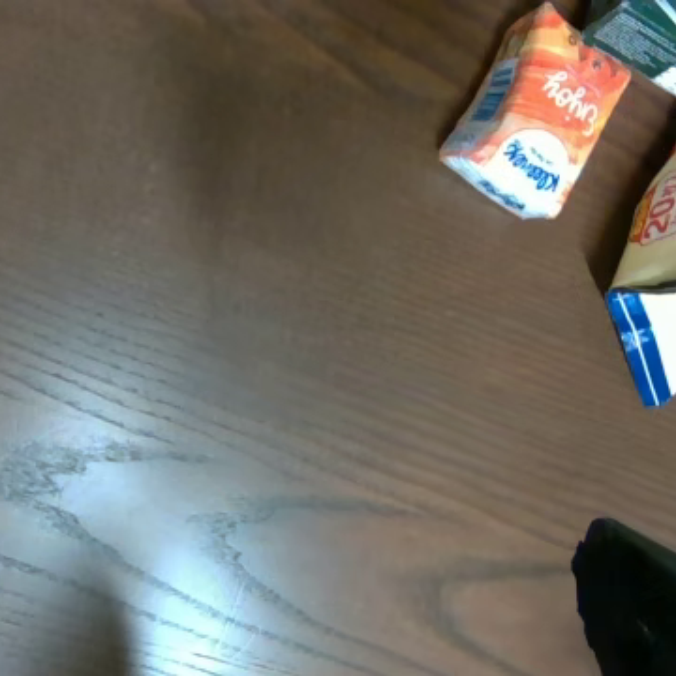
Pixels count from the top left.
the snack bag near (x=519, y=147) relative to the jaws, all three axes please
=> right: 3.9 inches, up: 1.3 inches, forward: 7.3 inches
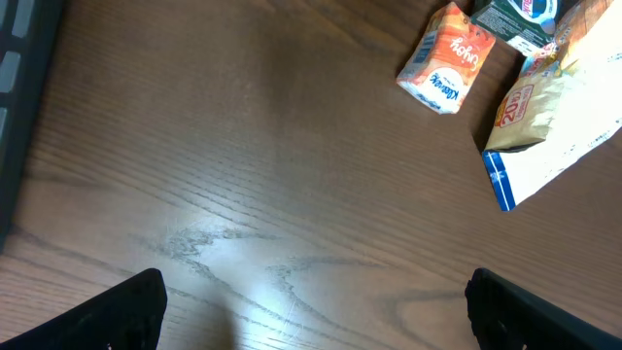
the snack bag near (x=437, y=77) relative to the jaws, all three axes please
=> right: 3.9 inches, up: 1.3 inches, forward: 7.3 inches
